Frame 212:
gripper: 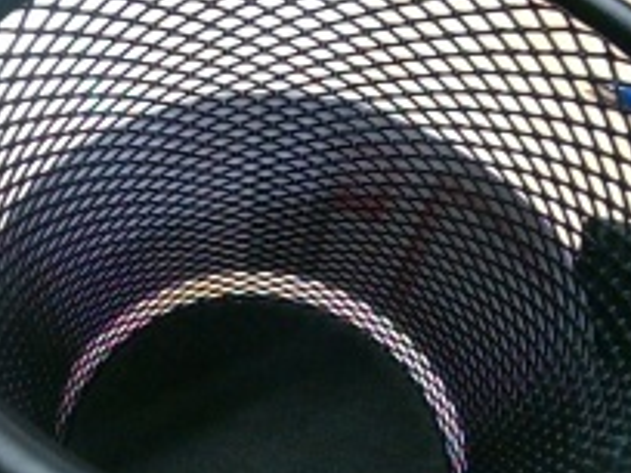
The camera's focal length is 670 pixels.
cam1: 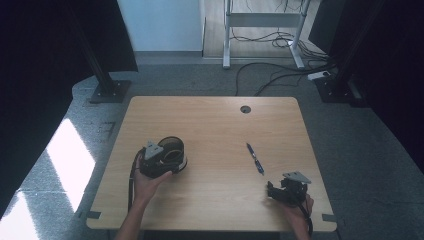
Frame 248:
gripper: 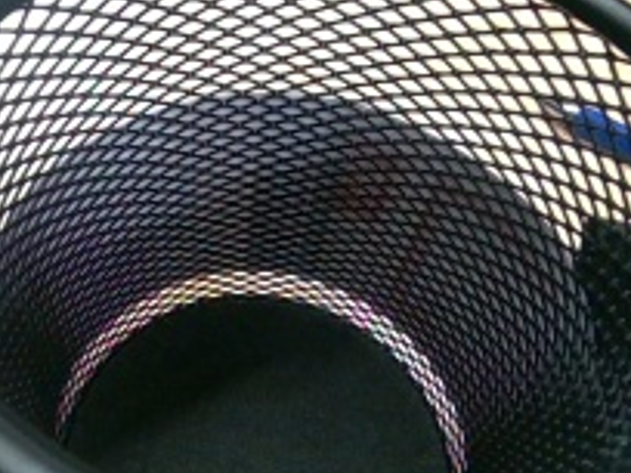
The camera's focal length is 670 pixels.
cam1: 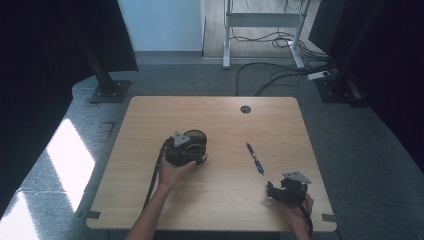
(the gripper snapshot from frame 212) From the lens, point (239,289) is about 15.4 centimetres away.
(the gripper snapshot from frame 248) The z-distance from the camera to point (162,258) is 13.6 centimetres.
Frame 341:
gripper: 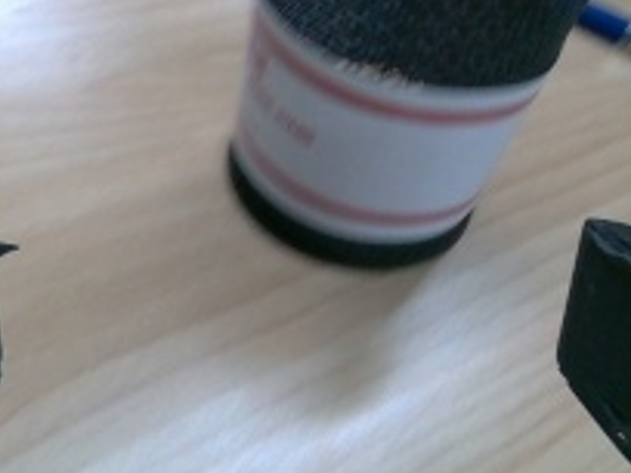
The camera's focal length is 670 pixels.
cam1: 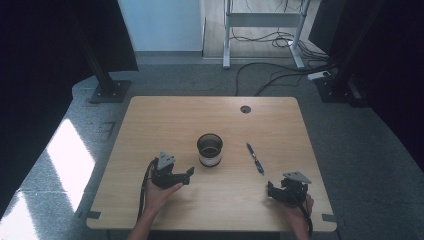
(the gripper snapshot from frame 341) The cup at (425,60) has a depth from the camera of 15.6 centimetres.
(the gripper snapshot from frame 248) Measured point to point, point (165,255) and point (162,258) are 0.1 centimetres apart.
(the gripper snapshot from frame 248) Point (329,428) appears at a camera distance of 13.3 centimetres.
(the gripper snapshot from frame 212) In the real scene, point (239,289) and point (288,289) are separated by 1.1 centimetres, point to point.
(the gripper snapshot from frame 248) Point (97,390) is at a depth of 13.1 centimetres.
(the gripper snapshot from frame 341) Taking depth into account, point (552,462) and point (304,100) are 11.3 centimetres apart.
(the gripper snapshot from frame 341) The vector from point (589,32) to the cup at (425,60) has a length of 19.9 centimetres.
